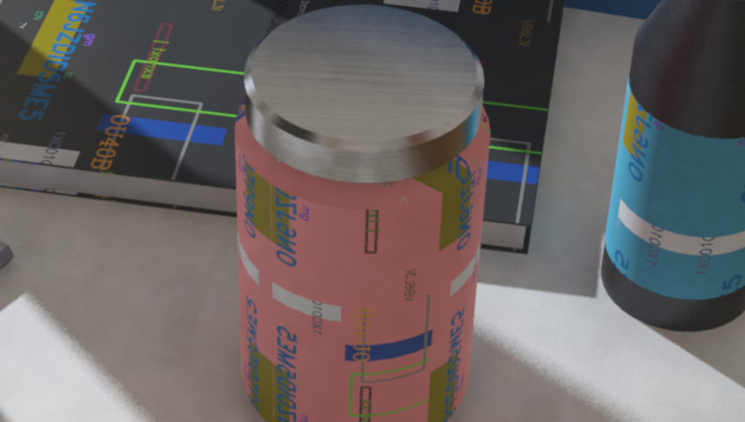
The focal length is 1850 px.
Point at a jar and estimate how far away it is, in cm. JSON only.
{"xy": [359, 216], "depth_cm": 50.2}
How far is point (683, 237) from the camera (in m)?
0.590
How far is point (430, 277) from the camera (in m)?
0.525
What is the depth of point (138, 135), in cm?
66.5
